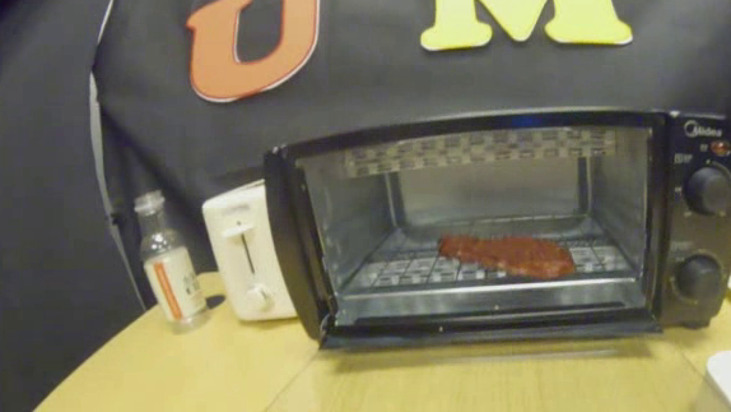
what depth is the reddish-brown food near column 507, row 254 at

0.318 m

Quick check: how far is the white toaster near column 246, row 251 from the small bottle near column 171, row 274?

0.138 m

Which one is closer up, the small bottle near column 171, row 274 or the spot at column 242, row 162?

the small bottle near column 171, row 274

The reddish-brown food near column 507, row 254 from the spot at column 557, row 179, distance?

0.176 m

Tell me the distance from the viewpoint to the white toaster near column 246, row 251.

0.426 m

